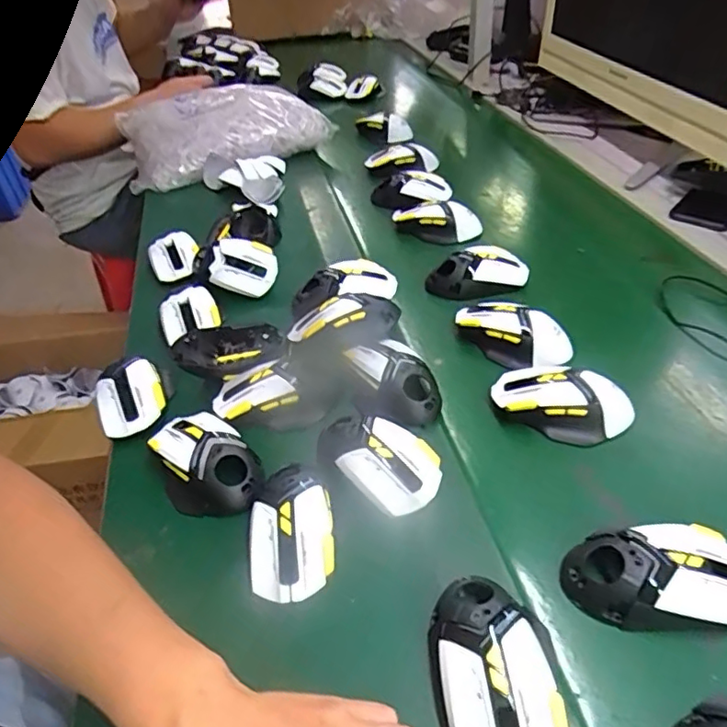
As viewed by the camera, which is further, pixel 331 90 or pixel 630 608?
pixel 331 90

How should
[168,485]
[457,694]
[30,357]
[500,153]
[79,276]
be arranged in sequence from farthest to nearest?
[79,276] → [30,357] → [500,153] → [168,485] → [457,694]

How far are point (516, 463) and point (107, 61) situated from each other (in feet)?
4.264

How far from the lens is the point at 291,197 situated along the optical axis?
3.032ft

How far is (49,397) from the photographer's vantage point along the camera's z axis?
1.176 metres

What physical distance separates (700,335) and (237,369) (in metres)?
0.478

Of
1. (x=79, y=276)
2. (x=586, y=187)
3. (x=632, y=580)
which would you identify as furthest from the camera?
(x=79, y=276)

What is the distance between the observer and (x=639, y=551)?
37.8 centimetres

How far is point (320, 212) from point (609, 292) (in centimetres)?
44.5

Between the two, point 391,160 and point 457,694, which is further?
point 391,160

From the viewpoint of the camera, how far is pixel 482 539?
44.5 cm

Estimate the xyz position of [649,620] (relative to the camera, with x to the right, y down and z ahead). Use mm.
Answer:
(186, 167, 371)

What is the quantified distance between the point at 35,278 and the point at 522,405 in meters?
2.390

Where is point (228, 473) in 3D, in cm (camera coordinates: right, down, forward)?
(-11.0, 9.0, 46.5)

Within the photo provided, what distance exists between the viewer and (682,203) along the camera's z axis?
2.619 ft

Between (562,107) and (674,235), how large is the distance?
49.0 cm

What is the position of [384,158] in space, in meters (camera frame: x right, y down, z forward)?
(0.036, -0.347, 0.968)

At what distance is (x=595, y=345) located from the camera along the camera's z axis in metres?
0.660

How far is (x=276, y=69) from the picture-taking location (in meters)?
1.518

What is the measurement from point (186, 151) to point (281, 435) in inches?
25.91

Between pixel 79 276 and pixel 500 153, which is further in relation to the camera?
pixel 79 276

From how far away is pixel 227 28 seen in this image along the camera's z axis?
189.4 centimetres

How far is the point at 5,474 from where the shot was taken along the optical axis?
0.386 metres
